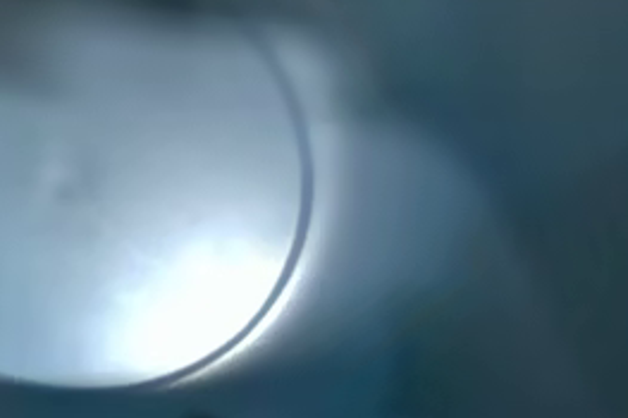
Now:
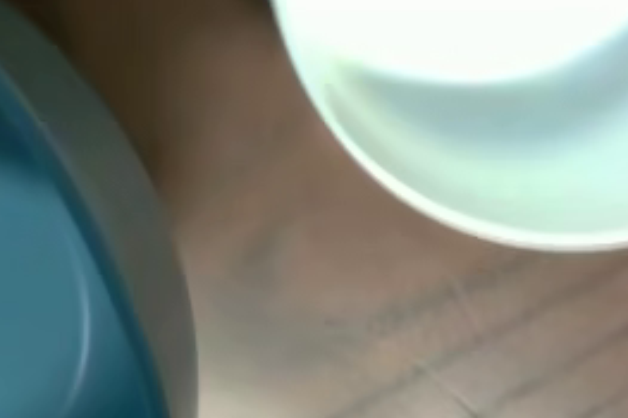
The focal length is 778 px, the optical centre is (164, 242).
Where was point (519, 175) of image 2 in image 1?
out of view
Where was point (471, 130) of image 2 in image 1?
out of view
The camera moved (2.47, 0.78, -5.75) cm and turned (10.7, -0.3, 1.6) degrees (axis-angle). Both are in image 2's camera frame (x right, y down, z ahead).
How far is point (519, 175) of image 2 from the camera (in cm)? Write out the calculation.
Same point in image 1: out of view, so can't triangulate
Depth ≈ 18.1 cm
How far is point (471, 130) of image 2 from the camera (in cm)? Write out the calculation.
Same point in image 1: out of view, so can't triangulate
Depth ≈ 18.7 cm
